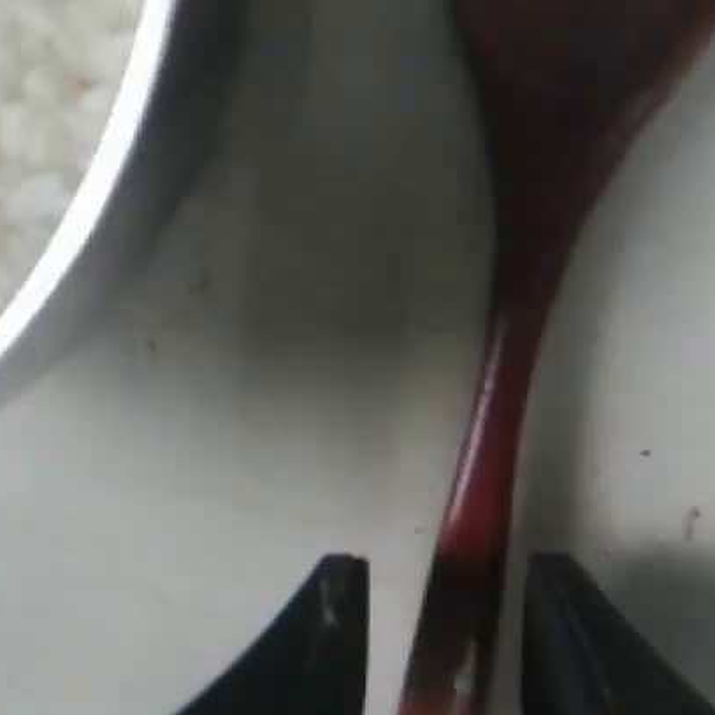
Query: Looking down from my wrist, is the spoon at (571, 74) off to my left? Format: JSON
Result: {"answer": false}
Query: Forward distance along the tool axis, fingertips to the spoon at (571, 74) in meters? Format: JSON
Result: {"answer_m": 0.024}
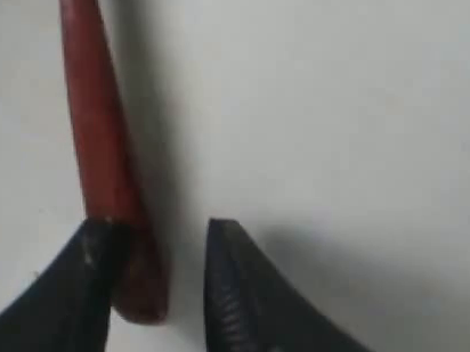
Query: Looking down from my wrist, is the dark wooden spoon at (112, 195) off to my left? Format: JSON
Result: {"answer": true}
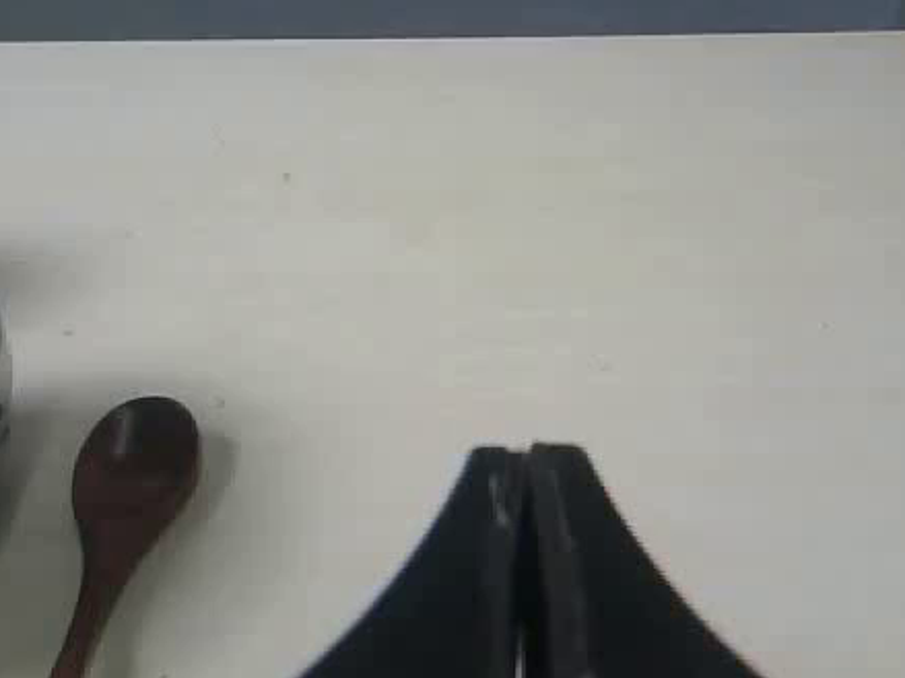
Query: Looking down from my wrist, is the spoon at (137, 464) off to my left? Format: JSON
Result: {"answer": true}
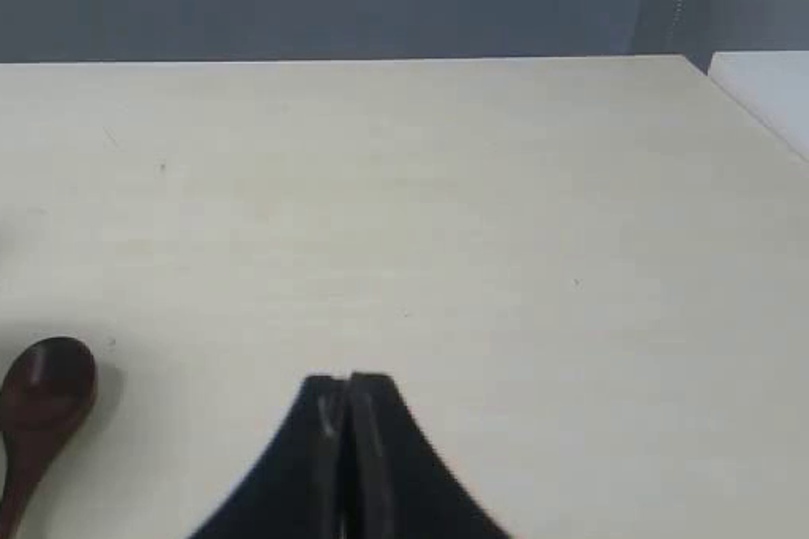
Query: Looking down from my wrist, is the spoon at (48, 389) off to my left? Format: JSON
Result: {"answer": true}
